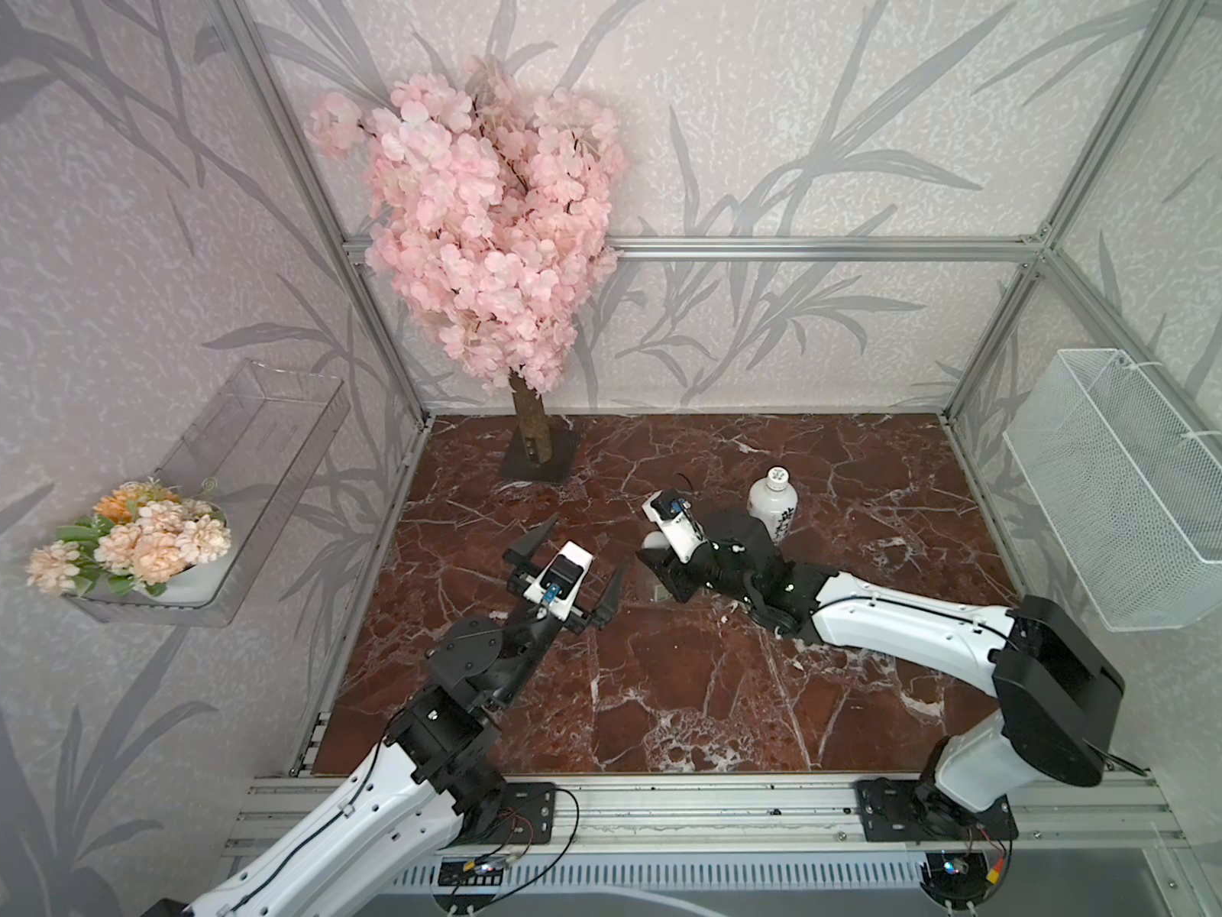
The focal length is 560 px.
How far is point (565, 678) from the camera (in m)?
0.87
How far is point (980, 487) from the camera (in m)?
1.16
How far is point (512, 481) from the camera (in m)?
1.11
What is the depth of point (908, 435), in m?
1.20
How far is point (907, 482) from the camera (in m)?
1.11
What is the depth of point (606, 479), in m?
1.12
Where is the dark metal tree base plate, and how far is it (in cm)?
(517, 464), 113.6 cm
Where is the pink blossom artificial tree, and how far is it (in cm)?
(510, 267), 65.0 cm
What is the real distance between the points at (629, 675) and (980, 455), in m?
0.87
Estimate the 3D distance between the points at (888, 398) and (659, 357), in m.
0.53
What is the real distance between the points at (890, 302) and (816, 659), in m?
0.67
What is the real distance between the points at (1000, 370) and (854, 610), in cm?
81.3
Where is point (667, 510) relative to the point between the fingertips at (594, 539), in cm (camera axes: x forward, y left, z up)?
0.9, -8.8, 3.3
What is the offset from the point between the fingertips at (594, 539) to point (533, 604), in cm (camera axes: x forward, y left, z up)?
-7.4, 5.7, -6.1
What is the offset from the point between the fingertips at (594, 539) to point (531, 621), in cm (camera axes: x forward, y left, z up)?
-8.4, 5.6, -7.6
